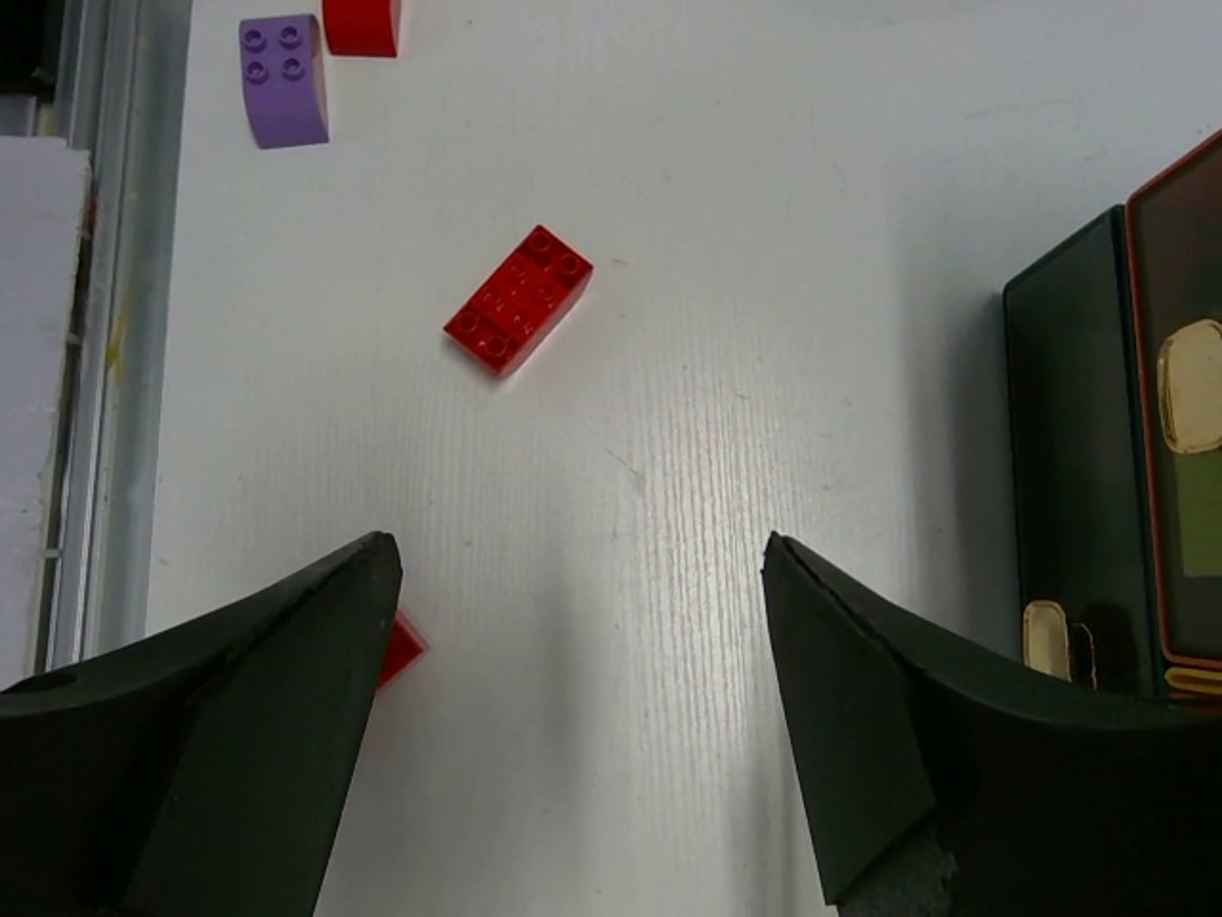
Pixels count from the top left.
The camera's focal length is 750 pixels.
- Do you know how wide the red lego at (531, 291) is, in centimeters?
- Around 3 centimeters across.
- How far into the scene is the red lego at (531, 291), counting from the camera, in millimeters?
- Depth: 320 millimeters.
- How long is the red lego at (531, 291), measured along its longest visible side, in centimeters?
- Roughly 6 centimeters at its longest.
